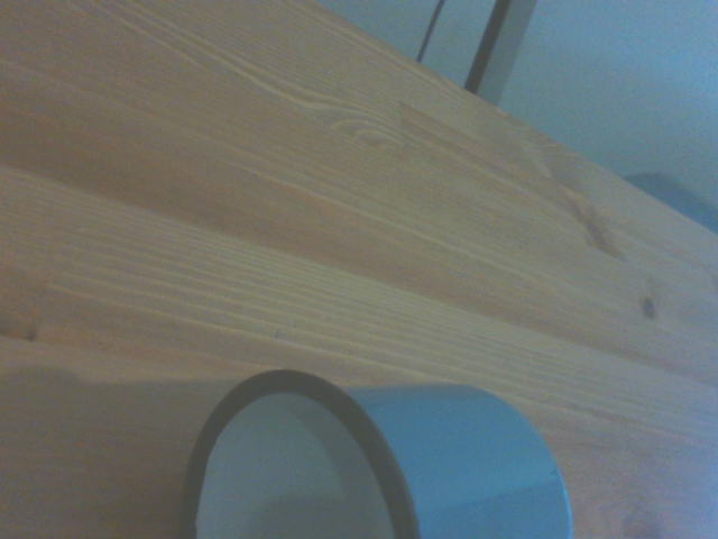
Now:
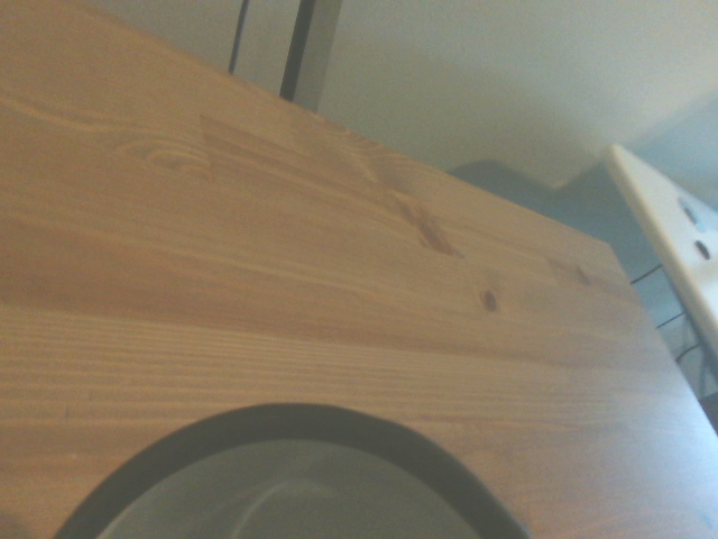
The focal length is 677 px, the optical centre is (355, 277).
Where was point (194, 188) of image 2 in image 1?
[389, 164]
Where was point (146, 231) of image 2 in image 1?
[348, 196]
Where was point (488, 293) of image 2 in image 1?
[648, 300]
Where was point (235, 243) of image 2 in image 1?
[417, 216]
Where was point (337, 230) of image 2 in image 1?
[507, 218]
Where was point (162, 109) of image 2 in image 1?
[369, 92]
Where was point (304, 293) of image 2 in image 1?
[472, 271]
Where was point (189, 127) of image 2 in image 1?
[389, 110]
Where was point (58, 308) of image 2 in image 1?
[278, 249]
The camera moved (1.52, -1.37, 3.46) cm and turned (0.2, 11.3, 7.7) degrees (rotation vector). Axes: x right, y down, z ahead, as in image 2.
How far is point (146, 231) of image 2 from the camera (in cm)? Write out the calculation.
In image 1: (348, 196)
Lens distortion: small
Without the rotation = (348, 196) rotated by (-0.2, -11.3, -7.7) degrees = (202, 207)
Disparity in x = 202 - 146 = 56 px
Pixels from centre = 202 - 355 = -153 px
Depth = (focal length × move right - pixels from centre × move ahead) / disparity = (677 × 1.52 - (-153) × 3.46) / 56 = (1029.04 - (-529.38)) / 56 = 1558.42 / 56 = 27.8 cm
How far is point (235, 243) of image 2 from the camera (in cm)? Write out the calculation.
In image 1: (417, 216)
Lens distortion: small
Without the rotation = (417, 216) rotated by (-0.2, -11.3, -7.7) degrees = (275, 219)
Disparity in x = 275 - 235 = 40 px
Pixels from centre = 275 - 355 = -80 px
Depth = (focal length × move right - pixels from centre × move ahead) / disparity = (677 × 1.52 - (-80) × 3.46) / 40 = (1029.04 - (-276.8)) / 40 = 1305.84 / 40 = 32.6 cm
